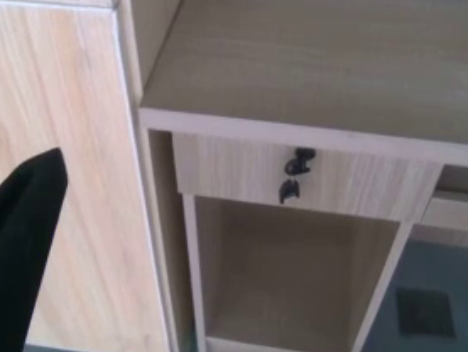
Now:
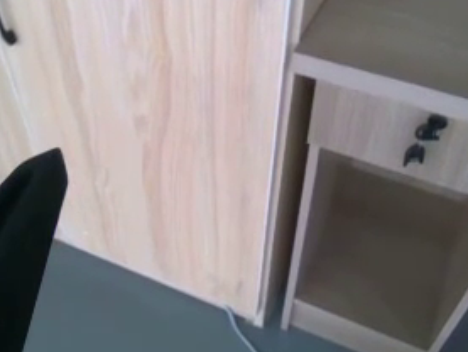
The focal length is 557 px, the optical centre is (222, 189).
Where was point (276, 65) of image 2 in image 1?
[123, 122]
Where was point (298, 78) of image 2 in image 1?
[152, 133]
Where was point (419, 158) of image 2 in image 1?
[295, 192]
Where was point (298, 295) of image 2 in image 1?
[209, 333]
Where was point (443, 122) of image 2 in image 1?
[311, 153]
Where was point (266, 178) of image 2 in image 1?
[144, 235]
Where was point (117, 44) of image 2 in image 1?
out of view
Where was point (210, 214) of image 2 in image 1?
[95, 278]
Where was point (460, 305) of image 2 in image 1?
[368, 313]
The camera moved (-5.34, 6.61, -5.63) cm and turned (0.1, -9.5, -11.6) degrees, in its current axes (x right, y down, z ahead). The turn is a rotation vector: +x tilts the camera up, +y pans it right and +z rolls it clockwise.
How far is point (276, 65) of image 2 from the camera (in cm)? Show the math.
Same point in image 1: (123, 122)
Lens distortion: small
Corrected for the turn = (123, 122) rotated by (-0.1, 9.5, 11.6) degrees = (231, 115)
Disparity in y = 115 − 65 = 50 px
Pixels from centre = 115 − 189 = -74 px
Depth = (focal length × move down − pixels from centre × move ahead) ÷ disparity = (557 × 6.61 − (-74) × (-5.63)) ÷ 50 = (3681.77 − 416.62) ÷ 50 = 3265.15 ÷ 50 = 65.3 cm
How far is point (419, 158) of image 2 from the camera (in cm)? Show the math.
Same point in image 1: (295, 192)
Lens distortion: small
Corrected for the turn = (295, 192) rotated by (-0.1, 9.5, 11.6) degrees = (389, 218)
Disparity in y = 218 − 158 = 60 px
Pixels from centre = 218 − 189 = 29 px
Depth = (focal length × move down − pixels from centre × move ahead) ÷ disparity = (557 × 6.61 − 29 × (-5.63)) ÷ 60 = (3681.77 − (-163.27)) ÷ 60 = 3845.04 ÷ 60 = 64.1 cm
